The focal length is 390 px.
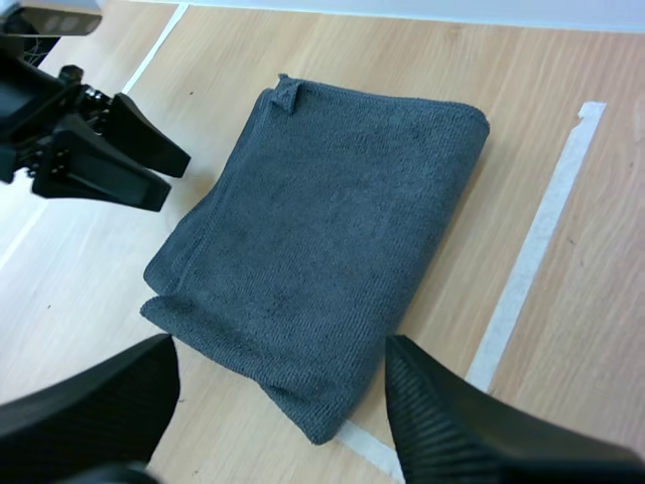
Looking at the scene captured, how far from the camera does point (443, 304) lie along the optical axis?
227 millimetres

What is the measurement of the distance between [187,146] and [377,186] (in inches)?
7.96

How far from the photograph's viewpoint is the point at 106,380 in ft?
0.268

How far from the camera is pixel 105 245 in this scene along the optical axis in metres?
0.352

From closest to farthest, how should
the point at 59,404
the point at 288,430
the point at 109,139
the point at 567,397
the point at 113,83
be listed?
1. the point at 59,404
2. the point at 567,397
3. the point at 288,430
4. the point at 109,139
5. the point at 113,83

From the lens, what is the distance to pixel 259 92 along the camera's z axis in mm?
356

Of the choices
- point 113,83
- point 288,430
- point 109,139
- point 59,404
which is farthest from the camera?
point 113,83

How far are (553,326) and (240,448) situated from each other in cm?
19.3

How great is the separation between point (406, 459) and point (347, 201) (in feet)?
0.622

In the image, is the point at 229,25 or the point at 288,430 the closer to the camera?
the point at 288,430

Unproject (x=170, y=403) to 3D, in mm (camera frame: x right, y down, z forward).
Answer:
(-43, 44, 107)

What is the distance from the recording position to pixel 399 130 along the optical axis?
257mm

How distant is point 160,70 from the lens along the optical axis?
430 mm

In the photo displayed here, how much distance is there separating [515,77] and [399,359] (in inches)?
9.63

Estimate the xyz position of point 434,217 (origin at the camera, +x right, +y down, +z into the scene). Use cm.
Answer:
(6.3, -1.7, 22.9)

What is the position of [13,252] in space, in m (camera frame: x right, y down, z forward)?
(-0.324, 0.007, 0.400)

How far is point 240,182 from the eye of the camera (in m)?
0.305

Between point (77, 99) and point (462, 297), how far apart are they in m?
0.299

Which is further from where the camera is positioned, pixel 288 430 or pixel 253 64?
pixel 253 64

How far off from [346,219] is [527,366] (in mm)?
134

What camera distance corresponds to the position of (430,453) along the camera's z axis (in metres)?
0.078

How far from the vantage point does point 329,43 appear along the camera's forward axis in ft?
1.137

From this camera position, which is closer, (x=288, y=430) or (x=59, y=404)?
(x=59, y=404)
